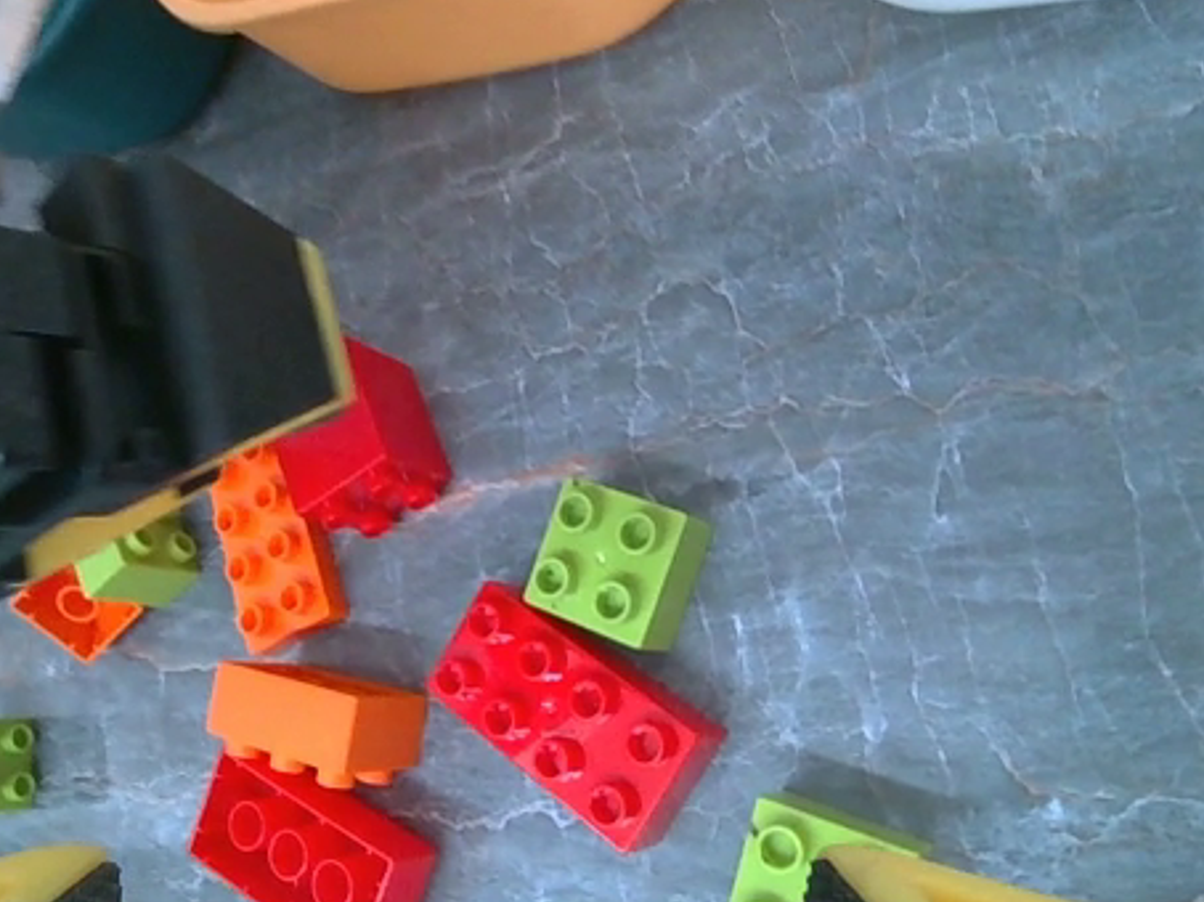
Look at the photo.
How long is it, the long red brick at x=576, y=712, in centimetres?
Approximately 6.5 centimetres.
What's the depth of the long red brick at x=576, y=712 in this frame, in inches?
Roughly 9.0 inches from the viewpoint.
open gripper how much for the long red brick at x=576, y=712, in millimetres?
33 millimetres, roughly.
